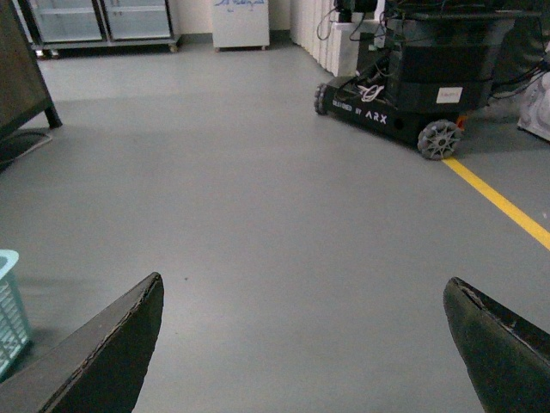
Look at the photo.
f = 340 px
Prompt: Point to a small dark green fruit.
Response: I can't see the small dark green fruit here.

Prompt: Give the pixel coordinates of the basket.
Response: column 8, row 311

